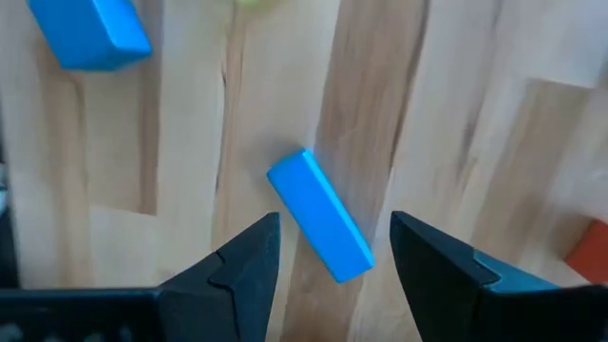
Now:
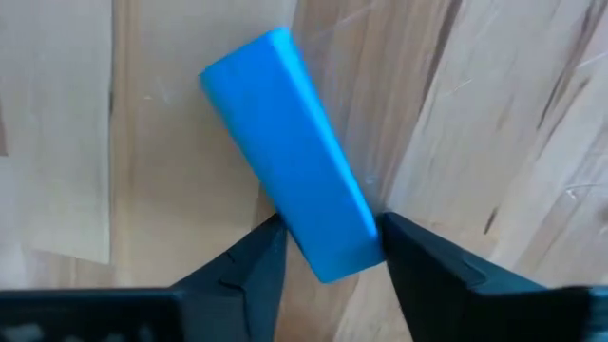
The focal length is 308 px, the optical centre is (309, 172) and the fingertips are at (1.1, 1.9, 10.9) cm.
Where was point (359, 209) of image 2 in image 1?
[357, 240]
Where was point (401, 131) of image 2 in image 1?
[379, 191]
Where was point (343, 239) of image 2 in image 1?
[350, 253]
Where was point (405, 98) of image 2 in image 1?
[379, 173]
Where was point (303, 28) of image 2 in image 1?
[320, 143]
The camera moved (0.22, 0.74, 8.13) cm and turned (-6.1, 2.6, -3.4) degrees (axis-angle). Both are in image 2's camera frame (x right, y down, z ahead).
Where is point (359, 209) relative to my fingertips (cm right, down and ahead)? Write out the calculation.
Match in image 1: (357, 240)
Lens distortion: small
Without the rotation = (357, 240) rotated by (6.1, -2.6, 3.4) degrees = (339, 208)
Disparity in x = 339 - 359 = -20 px
Pixels from centre = 339 - 309 = 30 px
Depth = (focal length * move right - pixels from centre * move ahead) / disparity = (308 * 0.22 - 30 * 8.13) / (-20) = (67.76 - 243.9) / (-20) = -176.14 / (-20) = 8.8 cm
Right of the camera = (x - centre x) * depth / focal length = (359 - 309) * 8.8 / 308 = 1.4 cm
Down from the camera = (y - centre y) * depth / focal length = (209 - 172) * 8.8 / 308 = 1.1 cm
Offset = (right, down, depth) - fingertips = (1.4, 1.1, 8.8) - (1.1, 1.9, 10.9) = (0.3, -0.8, -2.1) cm
Between the fingers? maybe
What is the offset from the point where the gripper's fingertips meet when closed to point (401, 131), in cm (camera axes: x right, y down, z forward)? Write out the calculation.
Match in image 1: (379, 191)
Lens distortion: small
Without the rotation = (379, 191) rotated by (6.1, -2.6, 3.4) degrees = (364, 162)
Disparity in x = 364 - 401 = -37 px
Pixels from centre = 364 - 309 = 55 px
Depth = (focal length * move right - pixels from centre * move ahead) / disparity = (308 * 0.22 - 55 * 8.13) / (-37) = (67.76 - 447.15) / (-37) = -379.39 / (-37) = 10.3 cm
Right of the camera = (x - centre x) * depth / focal length = (401 - 309) * 10.3 / 308 = 3.1 cm
Down from the camera = (y - centre y) * depth / focal length = (131 - 172) * 10.3 / 308 = -1.4 cm
Offset = (right, down, depth) - fingertips = (3.1, -1.4, 10.3) - (1.1, 1.9, 10.9) = (2.0, -3.3, -0.6) cm
Between the fingers? no
